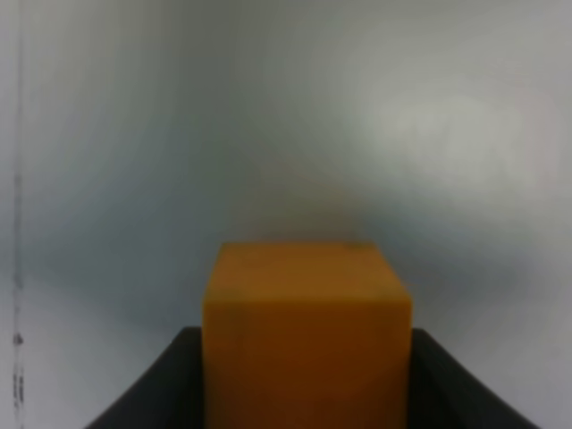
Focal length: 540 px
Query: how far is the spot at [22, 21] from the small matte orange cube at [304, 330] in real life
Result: 0.10 m
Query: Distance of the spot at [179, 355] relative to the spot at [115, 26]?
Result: 0.08 m
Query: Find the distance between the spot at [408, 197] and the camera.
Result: 0.14 m
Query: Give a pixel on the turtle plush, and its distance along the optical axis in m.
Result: I don't see a turtle plush.
